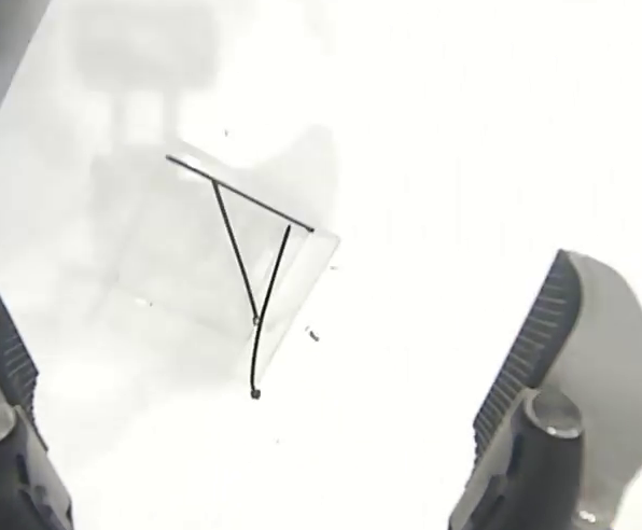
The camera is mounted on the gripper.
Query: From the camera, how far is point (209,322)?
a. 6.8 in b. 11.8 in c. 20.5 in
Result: b
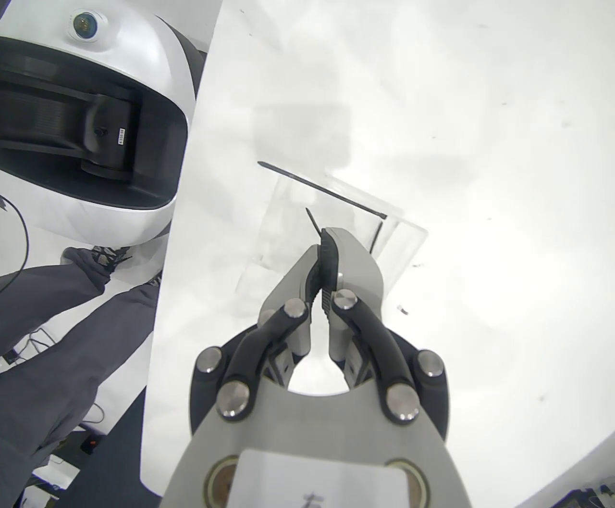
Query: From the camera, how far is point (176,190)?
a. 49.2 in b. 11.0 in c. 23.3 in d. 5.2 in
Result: c
